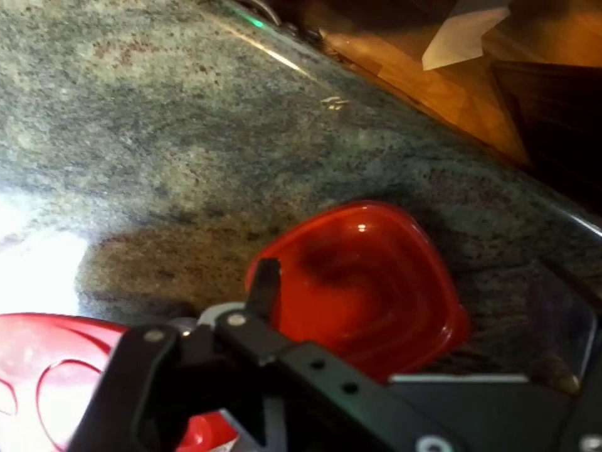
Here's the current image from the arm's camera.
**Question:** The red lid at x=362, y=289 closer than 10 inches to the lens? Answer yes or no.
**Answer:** No

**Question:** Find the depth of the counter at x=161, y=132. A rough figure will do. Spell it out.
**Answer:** Fifteen inches

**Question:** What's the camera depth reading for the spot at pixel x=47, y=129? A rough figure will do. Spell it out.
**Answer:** Fifteen inches

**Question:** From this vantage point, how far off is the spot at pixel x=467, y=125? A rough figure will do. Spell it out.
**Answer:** Forty-nine inches

